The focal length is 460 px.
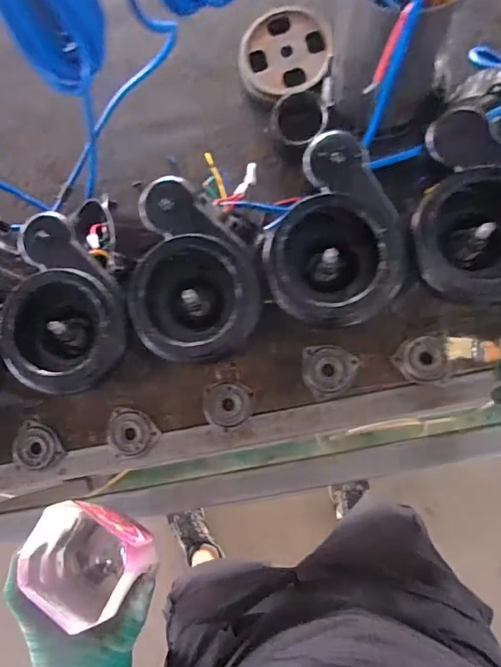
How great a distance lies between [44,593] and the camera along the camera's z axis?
1.109 ft

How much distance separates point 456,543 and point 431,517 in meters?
0.092

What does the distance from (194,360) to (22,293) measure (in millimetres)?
174

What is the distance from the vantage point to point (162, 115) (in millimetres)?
654

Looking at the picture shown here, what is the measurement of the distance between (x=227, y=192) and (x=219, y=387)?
0.798 ft

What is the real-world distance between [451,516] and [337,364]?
1.017 meters

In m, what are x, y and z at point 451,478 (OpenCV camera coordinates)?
(0.578, 0.425, 1.326)

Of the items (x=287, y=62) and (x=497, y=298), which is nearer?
(x=497, y=298)

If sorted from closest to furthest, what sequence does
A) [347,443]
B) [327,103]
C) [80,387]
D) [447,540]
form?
[80,387]
[327,103]
[347,443]
[447,540]

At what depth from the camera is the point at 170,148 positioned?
2.089ft

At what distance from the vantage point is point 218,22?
0.700m

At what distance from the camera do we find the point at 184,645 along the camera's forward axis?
1.792 feet

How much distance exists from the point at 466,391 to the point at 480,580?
0.999 m

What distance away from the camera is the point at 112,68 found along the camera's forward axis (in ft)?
2.300

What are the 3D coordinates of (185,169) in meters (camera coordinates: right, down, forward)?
(-0.086, -0.211, 0.631)

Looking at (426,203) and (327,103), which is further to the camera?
(327,103)

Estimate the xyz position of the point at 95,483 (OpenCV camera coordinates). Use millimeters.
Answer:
(-427, 416, 1207)

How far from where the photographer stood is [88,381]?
1.344 ft

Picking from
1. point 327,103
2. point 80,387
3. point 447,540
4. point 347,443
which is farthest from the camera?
point 447,540

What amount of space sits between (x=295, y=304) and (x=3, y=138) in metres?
0.595

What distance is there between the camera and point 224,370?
0.592m

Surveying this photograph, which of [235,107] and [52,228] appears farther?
[235,107]

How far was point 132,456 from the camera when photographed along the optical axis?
562 mm
